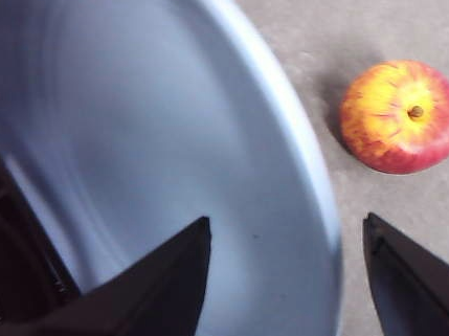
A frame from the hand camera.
Suppose the photo fades out column by column, beginning on the right. Is the plate @ (x=146, y=113) gone before the middle of the picture?
Answer:
no
If you faced the camera, which of your ears, right or left, would be farther from the plate @ (x=146, y=113)?
Answer:
left
